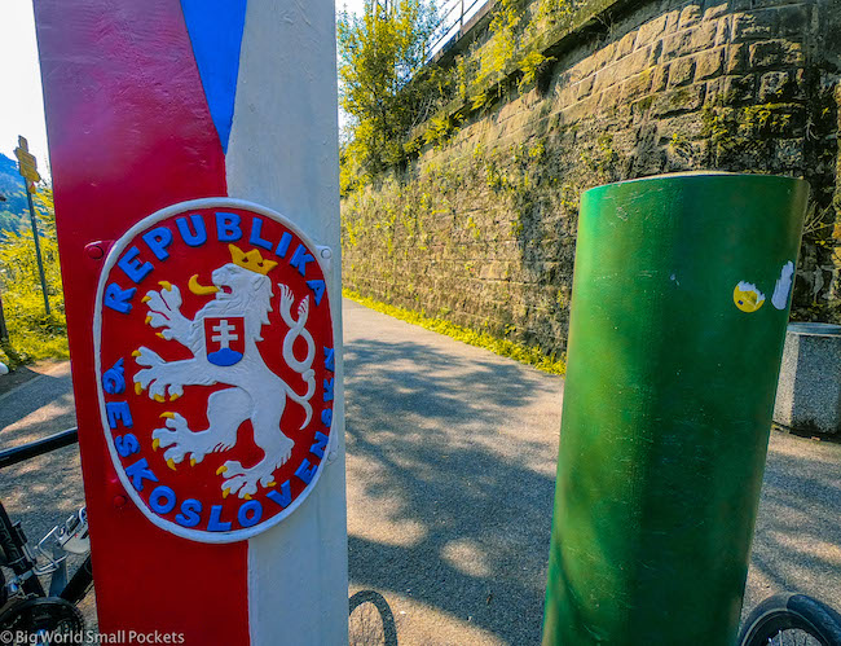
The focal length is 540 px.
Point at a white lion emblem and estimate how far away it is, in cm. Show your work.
Pixel: (242, 377)
Edges: (229, 491), (232, 245)
Size in pixels = sqrt((232 - 229)**2 + (491 - 245)**2) = 246 px
True size ~ 30.0 cm
Depth = focal length * true size / size in pixels = 540 * 30.0 / 246 = 65.9 cm
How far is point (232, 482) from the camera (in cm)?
66.9
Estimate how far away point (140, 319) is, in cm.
63.4
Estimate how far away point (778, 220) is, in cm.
70.7
